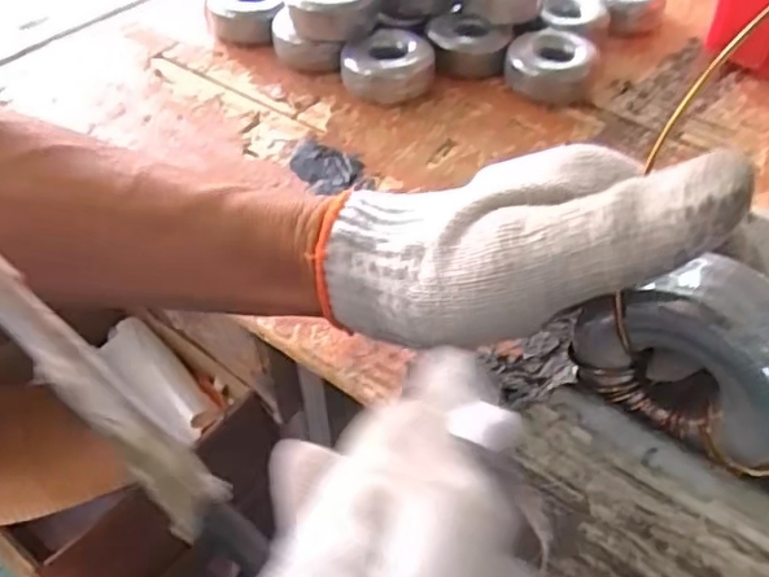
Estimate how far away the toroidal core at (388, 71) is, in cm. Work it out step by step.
Edge pixels: (340, 67), (435, 67)
Real size ≈ 7.7 cm
Size in the image = 435 − 340 = 95 px
Focal length ≈ 750 px
Distance from the camera = focal length × real size / size in the image = 750 × 7.7 / 95 = 60.8 cm
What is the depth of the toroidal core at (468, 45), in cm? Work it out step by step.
Edge pixels: (426, 36), (513, 36)
Real size ≈ 7.2 cm
Size in the image = 513 − 426 = 87 px
Distance from the camera = focal length × real size / size in the image = 750 × 7.2 / 87 = 62.1 cm
